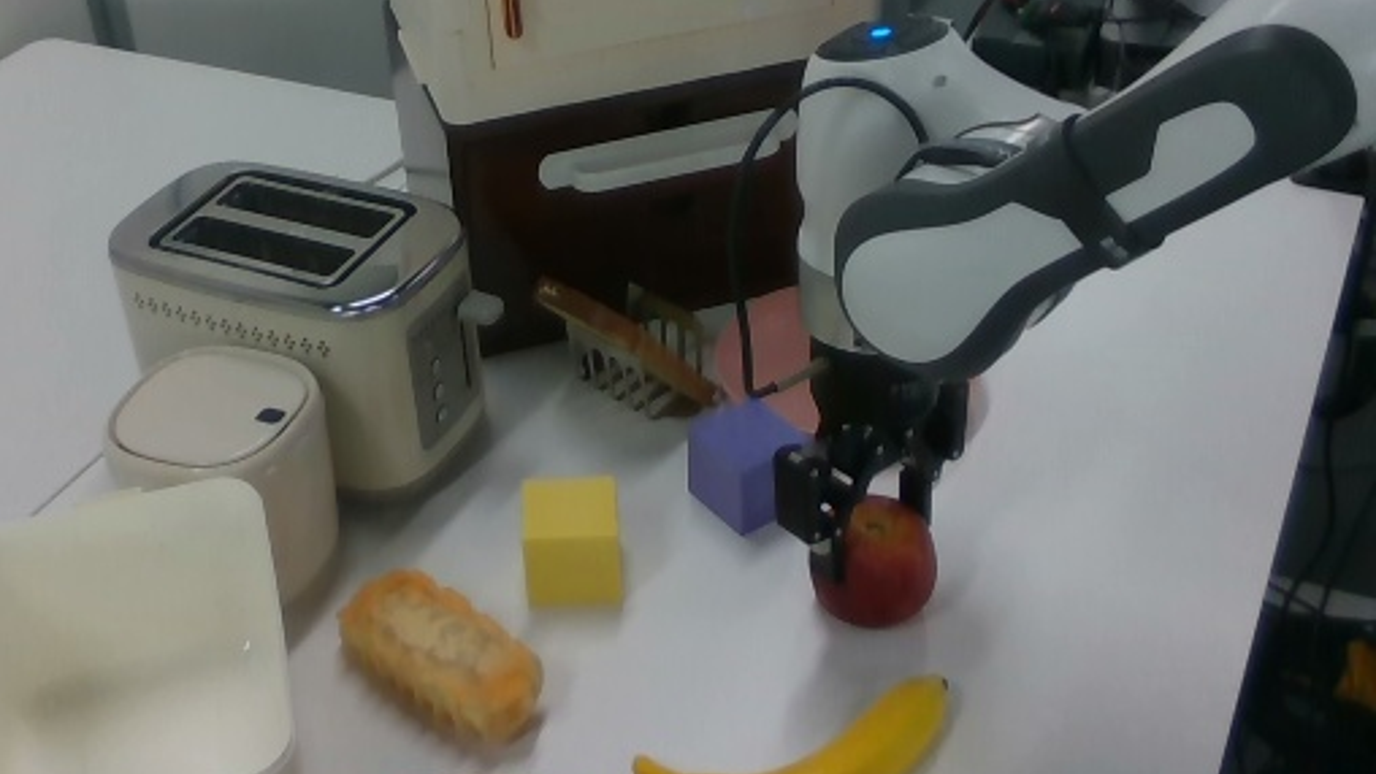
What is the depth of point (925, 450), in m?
1.010
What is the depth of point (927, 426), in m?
1.047
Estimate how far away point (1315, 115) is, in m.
0.644
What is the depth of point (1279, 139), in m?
0.652
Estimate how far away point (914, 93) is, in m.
0.845
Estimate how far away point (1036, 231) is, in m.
0.724
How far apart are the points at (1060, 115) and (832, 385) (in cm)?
21.2
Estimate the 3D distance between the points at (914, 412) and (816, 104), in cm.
20.3
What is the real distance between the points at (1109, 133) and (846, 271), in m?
0.147
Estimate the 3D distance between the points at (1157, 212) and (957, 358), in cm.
12.3
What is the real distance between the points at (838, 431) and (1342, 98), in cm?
38.8
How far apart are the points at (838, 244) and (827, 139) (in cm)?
8.3
